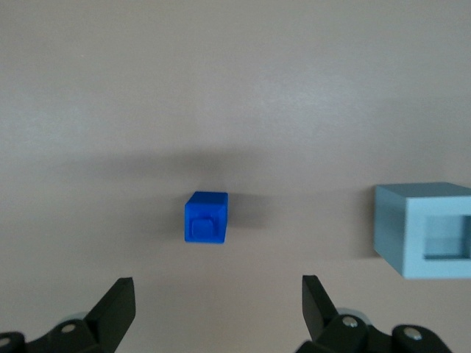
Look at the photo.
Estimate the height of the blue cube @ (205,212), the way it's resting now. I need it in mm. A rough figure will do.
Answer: 76 mm
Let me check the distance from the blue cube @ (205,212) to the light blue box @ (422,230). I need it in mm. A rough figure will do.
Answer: 233 mm
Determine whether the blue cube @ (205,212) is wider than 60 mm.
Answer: no
